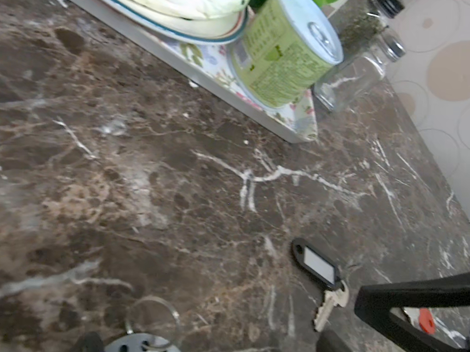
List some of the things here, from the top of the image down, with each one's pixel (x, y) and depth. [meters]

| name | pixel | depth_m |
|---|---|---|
| glass spice jar | [336, 93] | 0.348 |
| key with black tag | [323, 270] | 0.223 |

